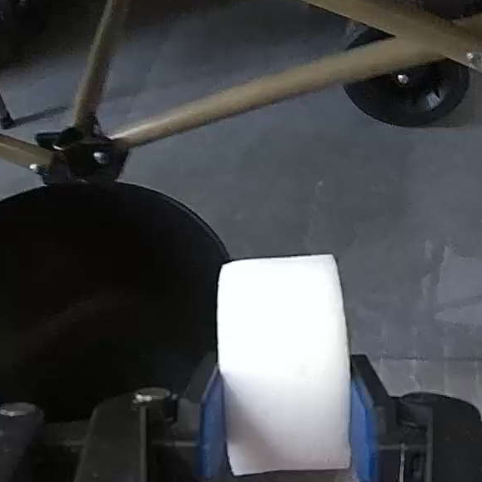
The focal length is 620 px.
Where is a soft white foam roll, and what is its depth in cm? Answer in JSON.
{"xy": [282, 356], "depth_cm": 12.5}
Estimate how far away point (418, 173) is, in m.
0.75
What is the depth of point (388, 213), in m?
0.70
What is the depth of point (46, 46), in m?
1.05
